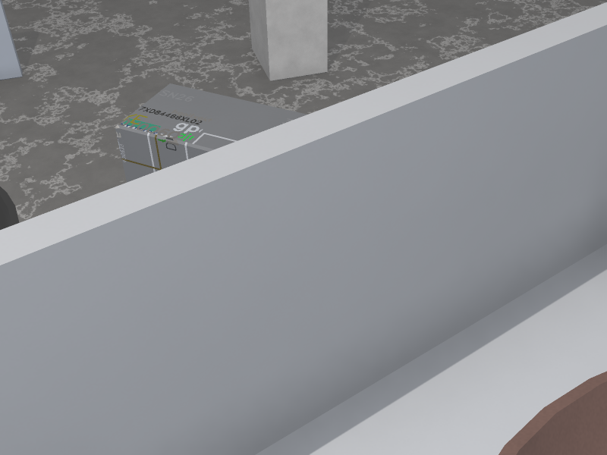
point 272,142 distance to camera (centimeters):
18.7
lens-to-point 228,413 distance (centimeters):
22.8
point 61,423 compared to point 558,332, nearer:
point 61,423
point 268,98 minus point 222,152 depth (centimeters):
178.2
